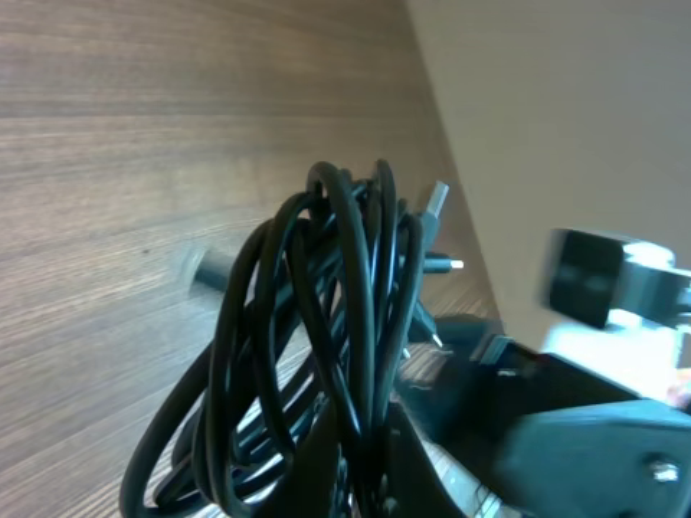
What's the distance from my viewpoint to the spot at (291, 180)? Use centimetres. It's 55.0 cm away.
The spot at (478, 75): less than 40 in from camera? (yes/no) Yes.
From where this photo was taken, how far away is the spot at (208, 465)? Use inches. Depth: 4.3 in.
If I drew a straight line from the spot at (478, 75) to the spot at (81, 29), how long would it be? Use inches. It's about 24.3 in.
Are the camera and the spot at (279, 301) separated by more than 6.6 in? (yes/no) No.
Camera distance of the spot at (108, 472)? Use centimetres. It's roughly 35.7 cm from the lens.
